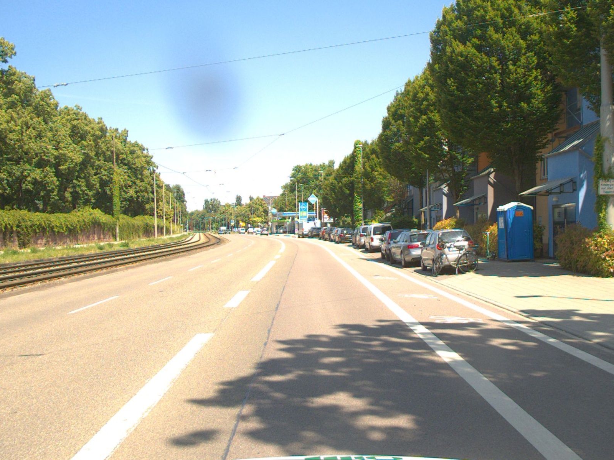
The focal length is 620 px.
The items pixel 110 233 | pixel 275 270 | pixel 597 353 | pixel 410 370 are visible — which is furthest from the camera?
pixel 110 233

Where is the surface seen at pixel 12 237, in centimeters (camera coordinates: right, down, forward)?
(-2198, 50, 4668)

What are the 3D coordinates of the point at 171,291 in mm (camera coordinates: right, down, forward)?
(-3403, 1469, 15644)

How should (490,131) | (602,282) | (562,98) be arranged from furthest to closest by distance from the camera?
(562,98)
(490,131)
(602,282)

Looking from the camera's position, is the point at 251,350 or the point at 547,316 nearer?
the point at 251,350

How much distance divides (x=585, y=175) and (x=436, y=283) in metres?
7.57

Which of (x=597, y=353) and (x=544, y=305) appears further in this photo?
(x=544, y=305)

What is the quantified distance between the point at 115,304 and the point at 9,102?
53.2 m

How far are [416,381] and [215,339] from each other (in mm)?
3276

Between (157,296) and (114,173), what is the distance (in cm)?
6486

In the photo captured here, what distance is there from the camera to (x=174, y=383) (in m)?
6.28

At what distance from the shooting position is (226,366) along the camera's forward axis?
690cm

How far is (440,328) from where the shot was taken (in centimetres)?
975

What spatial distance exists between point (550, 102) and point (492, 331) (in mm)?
18280

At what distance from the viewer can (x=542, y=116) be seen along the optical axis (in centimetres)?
2666

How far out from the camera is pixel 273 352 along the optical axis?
7.74 metres

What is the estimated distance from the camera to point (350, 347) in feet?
26.2

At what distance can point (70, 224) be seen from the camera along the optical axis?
5890cm

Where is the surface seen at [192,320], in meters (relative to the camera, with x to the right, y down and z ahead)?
(-1.93, 1.46, 10.54)

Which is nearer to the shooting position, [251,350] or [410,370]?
[410,370]

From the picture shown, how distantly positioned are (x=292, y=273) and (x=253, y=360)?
13030 mm

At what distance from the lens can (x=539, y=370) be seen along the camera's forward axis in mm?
6867

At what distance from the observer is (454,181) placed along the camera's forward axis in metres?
39.5
